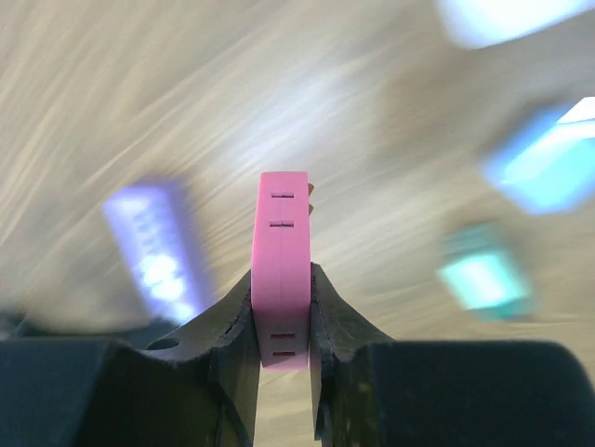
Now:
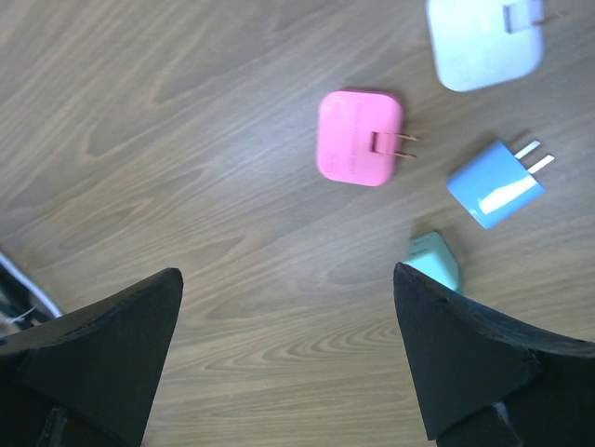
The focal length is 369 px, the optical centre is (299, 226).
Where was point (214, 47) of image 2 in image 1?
[190, 34]
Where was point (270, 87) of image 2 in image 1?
[263, 71]
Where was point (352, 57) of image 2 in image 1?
[360, 16]
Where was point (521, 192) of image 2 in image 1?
out of view
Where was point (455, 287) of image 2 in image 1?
[526, 289]
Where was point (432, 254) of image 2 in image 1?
[493, 253]
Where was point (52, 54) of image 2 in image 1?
[15, 72]
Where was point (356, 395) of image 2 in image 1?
hidden
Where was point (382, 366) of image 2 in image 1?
hidden
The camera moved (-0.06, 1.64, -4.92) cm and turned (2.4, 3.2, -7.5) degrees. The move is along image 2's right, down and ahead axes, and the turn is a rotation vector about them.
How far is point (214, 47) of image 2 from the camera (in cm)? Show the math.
In image 1: (190, 34)
Lens distortion: small
With the camera's turn undone = (190, 34) rotated by (-2.4, -3.2, 7.5) degrees = (195, 37)
Shift in x = 195 − 214 = -19 px
Pixels from centre = 195 − 299 = -104 px
Depth = (focal length × move right − pixels from centre × move ahead) ÷ shift = (369 × (-0.06) − (-104) × (-4.92)) ÷ (-19) = (-22.14 − 511.68) ÷ (-19) = -533.82 ÷ (-19) = 28.1 cm
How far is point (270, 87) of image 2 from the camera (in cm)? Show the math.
In image 1: (263, 71)
Lens distortion: small
With the camera's turn undone = (263, 71) rotated by (-2.4, -3.2, 7.5) degrees = (262, 83)
Shift in x = 262 − 270 = -8 px, too small to triangulate
Depth by eye ≈ 28.2 cm
